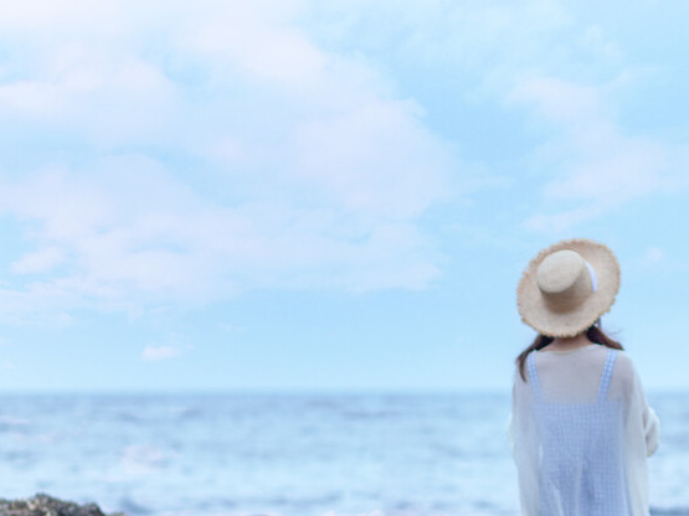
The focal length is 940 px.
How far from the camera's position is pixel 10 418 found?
51.6m

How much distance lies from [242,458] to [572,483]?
31467 millimetres

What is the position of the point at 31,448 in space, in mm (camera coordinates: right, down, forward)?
(-12334, 7537, 35838)

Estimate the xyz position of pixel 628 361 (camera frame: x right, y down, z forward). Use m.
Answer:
(1.23, 0.46, 4.19)

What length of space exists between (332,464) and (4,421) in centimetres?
2453

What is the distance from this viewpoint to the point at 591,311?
4183 millimetres

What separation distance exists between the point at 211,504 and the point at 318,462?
1022cm

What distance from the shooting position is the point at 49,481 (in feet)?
89.4

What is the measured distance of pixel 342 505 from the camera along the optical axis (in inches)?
946

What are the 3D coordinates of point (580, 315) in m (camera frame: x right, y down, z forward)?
(1.03, 0.26, 4.20)

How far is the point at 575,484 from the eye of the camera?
4123 mm

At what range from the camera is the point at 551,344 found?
170 inches

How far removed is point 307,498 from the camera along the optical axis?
25.3m

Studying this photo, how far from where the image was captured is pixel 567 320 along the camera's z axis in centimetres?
422

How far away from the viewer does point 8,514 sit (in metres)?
6.17

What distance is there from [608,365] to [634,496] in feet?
1.88
